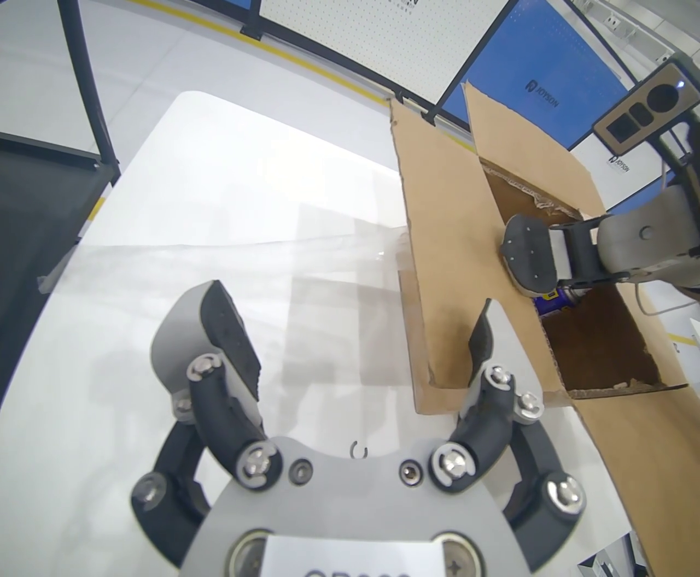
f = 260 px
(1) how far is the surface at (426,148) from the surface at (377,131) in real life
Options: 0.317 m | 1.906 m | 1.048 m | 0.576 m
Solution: 1.906 m
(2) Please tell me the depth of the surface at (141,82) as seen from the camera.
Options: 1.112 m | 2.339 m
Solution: 1.112 m
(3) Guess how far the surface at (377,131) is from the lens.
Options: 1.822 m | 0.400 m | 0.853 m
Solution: 1.822 m
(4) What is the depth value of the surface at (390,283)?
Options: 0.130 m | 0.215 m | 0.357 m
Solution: 0.357 m
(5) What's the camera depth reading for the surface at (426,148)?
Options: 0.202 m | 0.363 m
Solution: 0.202 m
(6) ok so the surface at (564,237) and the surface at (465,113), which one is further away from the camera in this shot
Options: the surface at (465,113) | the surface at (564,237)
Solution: the surface at (465,113)
